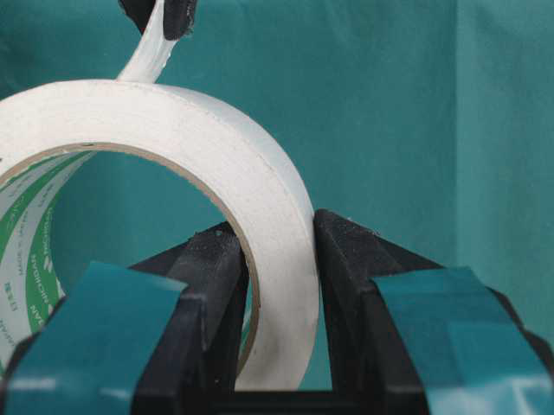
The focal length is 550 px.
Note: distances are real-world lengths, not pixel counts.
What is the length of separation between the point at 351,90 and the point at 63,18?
15.6cm

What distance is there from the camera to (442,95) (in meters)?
0.29

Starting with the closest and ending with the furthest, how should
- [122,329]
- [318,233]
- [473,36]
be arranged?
[122,329]
[318,233]
[473,36]

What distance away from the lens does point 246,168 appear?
0.415 feet

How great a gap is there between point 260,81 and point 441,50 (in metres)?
0.10

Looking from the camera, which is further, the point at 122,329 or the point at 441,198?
the point at 441,198

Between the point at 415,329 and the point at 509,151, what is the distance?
0.804 ft

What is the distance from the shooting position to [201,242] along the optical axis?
0.12 m

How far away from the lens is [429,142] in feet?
0.97

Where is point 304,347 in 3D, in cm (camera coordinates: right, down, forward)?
(1.0, 3.7, 14.0)

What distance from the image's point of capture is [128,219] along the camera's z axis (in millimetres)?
300

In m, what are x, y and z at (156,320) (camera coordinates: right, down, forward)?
(-0.016, 0.017, 0.081)

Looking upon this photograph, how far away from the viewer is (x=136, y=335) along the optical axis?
0.08m

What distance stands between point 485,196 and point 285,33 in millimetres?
138

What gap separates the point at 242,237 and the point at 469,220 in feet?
0.67

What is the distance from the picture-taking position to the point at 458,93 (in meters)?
0.29

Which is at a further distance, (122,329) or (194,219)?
(194,219)

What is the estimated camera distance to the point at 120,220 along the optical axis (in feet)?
0.98

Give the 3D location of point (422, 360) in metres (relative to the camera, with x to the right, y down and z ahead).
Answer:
(0.021, 0.021, 0.073)

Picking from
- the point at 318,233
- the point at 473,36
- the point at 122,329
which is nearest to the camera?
the point at 122,329

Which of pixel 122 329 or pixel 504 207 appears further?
pixel 504 207

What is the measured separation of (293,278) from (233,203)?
24mm

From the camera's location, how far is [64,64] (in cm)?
28.9
